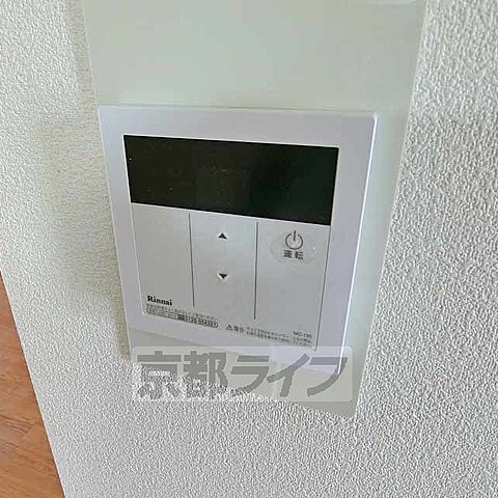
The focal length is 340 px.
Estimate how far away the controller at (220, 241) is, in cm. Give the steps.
Endpoints: (111, 216), (363, 216)
Actual size ≈ 12.8 cm
Size in pixels = 363 − 111 = 252 px
Depth = focal length × actual size ÷ size in pixels = 340 × 12.8 ÷ 252 = 17.3 cm
